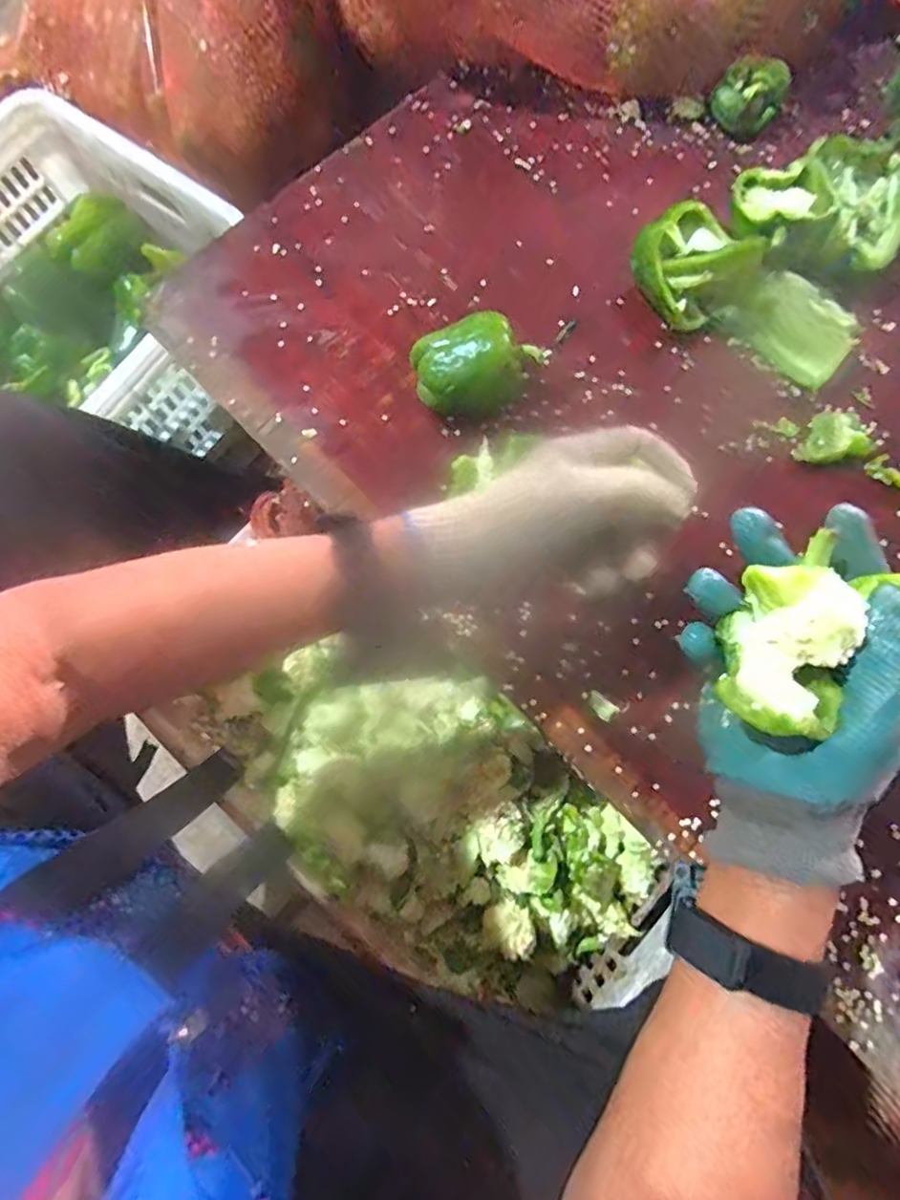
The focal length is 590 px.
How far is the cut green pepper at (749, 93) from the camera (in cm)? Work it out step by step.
Endpoints: (780, 60), (724, 134)
Actual size ≈ 8.5 cm
Apparent size = √((780 − 724)² + (134 − 60)²) = 93 px
Depth = focal length × actual size / apparent size = 590 × 8.5 / 93 = 53.9 cm
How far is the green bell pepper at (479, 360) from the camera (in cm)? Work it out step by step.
Endpoints: (505, 315), (430, 410)
Actual size ≈ 9.5 cm
Apparent size = √((505 − 430)² + (410 − 315)²) = 121 px
Depth = focal length × actual size / apparent size = 590 × 9.5 / 121 = 46.3 cm
